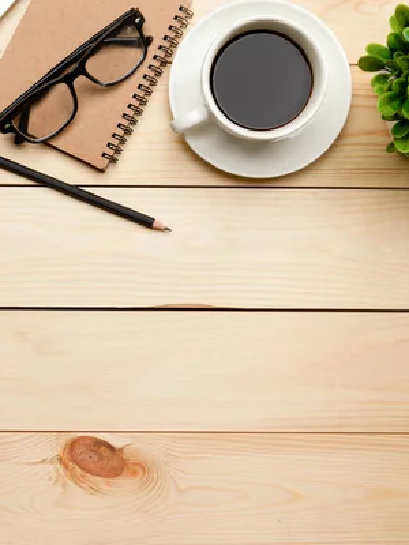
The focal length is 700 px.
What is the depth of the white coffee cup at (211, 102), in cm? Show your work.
Edges: (173, 128), (318, 46)
Actual size ~ 16.0 cm
Size in pixels = sqrt((318 - 173)**2 + (128 - 46)**2) = 167 px
Distance = focal length * actual size / size in pixels = 700 * 16.0 / 167 = 67.1 cm
